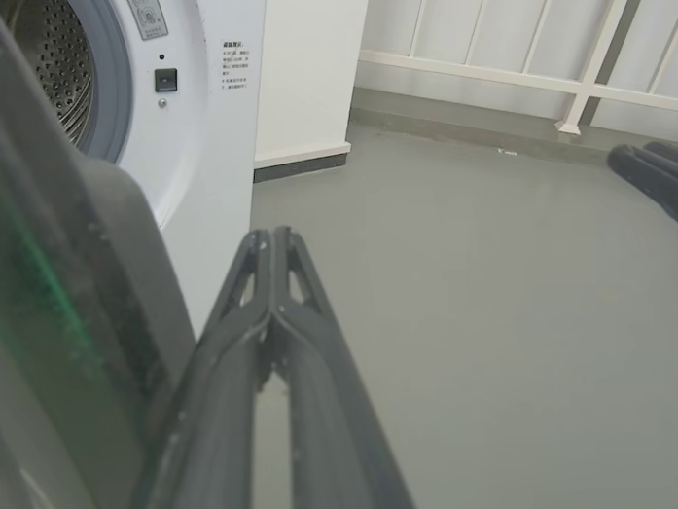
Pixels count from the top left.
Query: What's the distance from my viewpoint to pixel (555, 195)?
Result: 153 cm.
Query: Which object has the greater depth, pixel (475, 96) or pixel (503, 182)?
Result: Pixel (475, 96).
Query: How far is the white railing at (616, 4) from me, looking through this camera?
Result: 181 cm.
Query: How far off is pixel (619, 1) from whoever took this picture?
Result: 180 cm.
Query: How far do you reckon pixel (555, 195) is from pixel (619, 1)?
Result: 89 cm.
